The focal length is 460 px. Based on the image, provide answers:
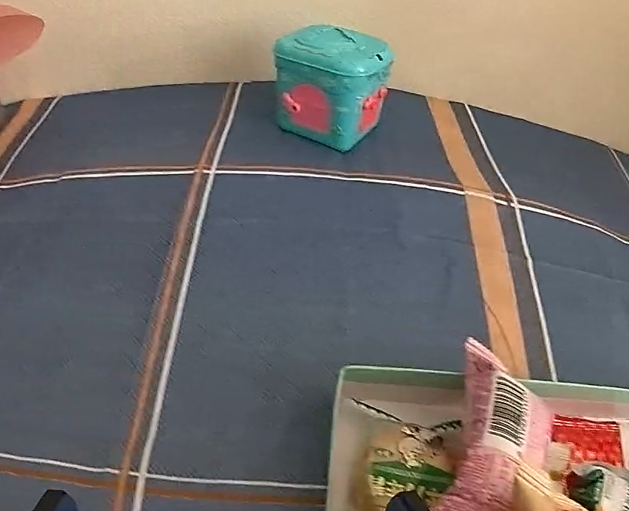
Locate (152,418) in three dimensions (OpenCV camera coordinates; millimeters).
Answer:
(-82, 82, 213)

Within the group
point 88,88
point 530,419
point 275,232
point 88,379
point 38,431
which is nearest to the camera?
point 530,419

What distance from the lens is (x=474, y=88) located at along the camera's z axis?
1.500ft

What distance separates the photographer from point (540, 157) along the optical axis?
1.380 ft

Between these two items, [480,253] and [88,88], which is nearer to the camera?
[480,253]

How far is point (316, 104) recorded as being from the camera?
356 millimetres

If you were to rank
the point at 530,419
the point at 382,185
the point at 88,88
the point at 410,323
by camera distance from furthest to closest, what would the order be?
the point at 88,88, the point at 382,185, the point at 410,323, the point at 530,419

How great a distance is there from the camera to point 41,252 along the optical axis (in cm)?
28.1

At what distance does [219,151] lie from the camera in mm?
362

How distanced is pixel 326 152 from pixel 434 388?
0.719ft

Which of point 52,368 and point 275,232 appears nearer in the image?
point 52,368

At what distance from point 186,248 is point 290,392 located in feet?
0.389

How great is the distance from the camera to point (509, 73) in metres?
0.440

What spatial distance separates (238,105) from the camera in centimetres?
41.9

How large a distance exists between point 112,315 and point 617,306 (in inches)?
14.20

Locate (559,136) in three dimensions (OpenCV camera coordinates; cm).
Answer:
(28.1, -15.0, 46.5)

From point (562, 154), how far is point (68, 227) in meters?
0.470

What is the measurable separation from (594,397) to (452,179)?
7.93 inches

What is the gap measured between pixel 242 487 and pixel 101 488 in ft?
0.233

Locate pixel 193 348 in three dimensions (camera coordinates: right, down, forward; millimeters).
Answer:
(-67, 51, 243)

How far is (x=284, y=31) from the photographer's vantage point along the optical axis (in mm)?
423

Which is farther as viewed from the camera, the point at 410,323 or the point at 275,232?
the point at 275,232

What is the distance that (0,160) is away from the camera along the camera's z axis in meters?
0.360
